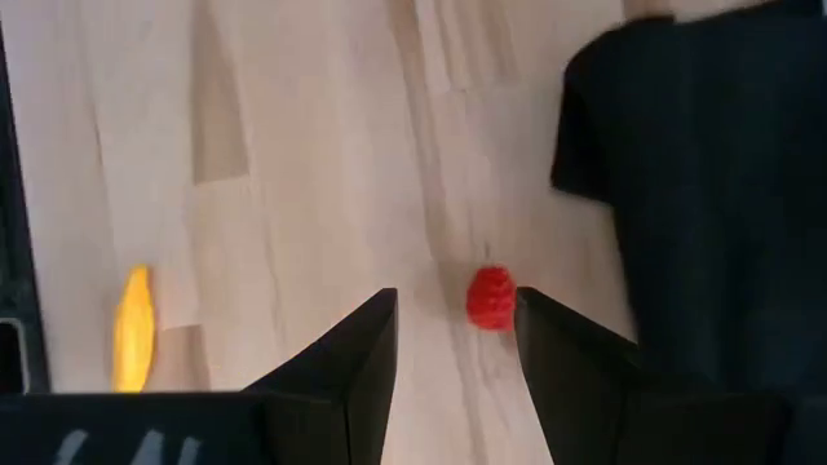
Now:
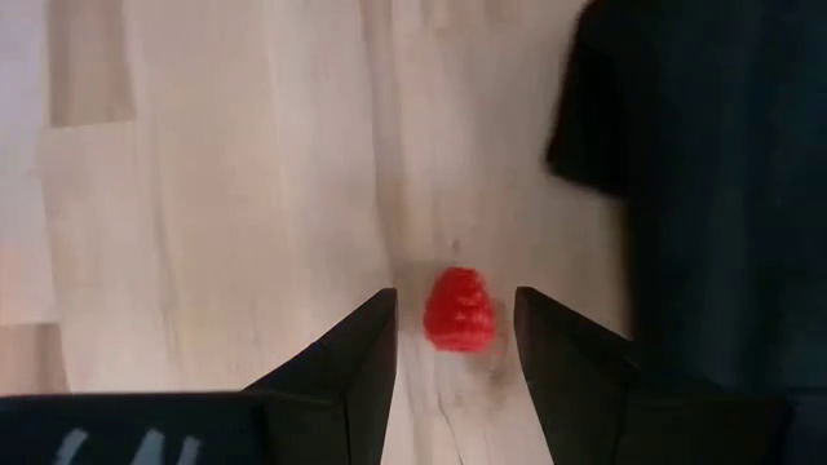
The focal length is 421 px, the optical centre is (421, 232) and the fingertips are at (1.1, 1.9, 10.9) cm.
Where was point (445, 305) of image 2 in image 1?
[480, 294]
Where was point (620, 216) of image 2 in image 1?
[612, 219]
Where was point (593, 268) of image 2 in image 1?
[596, 261]
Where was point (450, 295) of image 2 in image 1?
[484, 286]
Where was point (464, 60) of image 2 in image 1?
[483, 110]
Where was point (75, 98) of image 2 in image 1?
[208, 161]
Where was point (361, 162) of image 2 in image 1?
[411, 192]
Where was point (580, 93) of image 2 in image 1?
[571, 127]
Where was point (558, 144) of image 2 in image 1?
[559, 165]
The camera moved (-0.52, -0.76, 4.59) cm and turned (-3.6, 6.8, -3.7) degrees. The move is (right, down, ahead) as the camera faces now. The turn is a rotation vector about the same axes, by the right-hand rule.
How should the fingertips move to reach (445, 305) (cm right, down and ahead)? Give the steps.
In image 1: (480, 294)
Lens distortion: small
Corrected for the turn = (480, 294) rotated by (3.6, -6.8, 3.7) degrees = (426, 269)
Shift in y = 269 − 305 = -36 px
Pixels from centre = 269 − 232 = 37 px
Depth = (focal length × move down − pixels from centre × move ahead) / shift = (421 × (-0.76) − 37 × 4.59) / (-36) = (-319.96 − 169.83) / (-36) = -489.79 / (-36) = 13.6 cm
Right of the camera = (x − centre x) × depth / focal length = (445 − 421) × 13.6 / 421 = 0.8 cm
Down from the camera = (y − centre y) × depth / focal length = (305 − 232) × 13.6 / 421 = 2.4 cm
Offset = (right, down, depth) − fingertips = (0.8, 2.4, 13.6) − (1.1, 1.9, 10.9) = (-0.3, 0.5, 2.7) cm
Between the fingers? no
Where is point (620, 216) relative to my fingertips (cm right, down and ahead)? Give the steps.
In image 1: (612, 219)
Lens distortion: small
Corrected for the turn = (612, 219) rotated by (3.6, -6.8, 3.7) degrees = (556, 204)
Shift in x = 556 − 620 = -64 px
Pixels from centre = 556 − 421 = 135 px
Depth = (focal length × move right − pixels from centre × move ahead) / shift = (421 × (-0.52) − 135 × 4.59) / (-64) = (-218.92 − 619.65) / (-64) = -838.57 / (-64) = 13.1 cm
Right of the camera = (x − centre x) × depth / focal length = (620 − 421) × 13.1 / 421 = 6.2 cm
Down from the camera = (y − centre y) × depth / focal length = (216 − 232) × 13.1 / 421 = -0.5 cm
Offset = (right, down, depth) − fingertips = (6.2, -0.5, 13.1) − (1.1, 1.9, 10.9) = (5.1, -2.4, 2.2) cm
Between the fingers? no
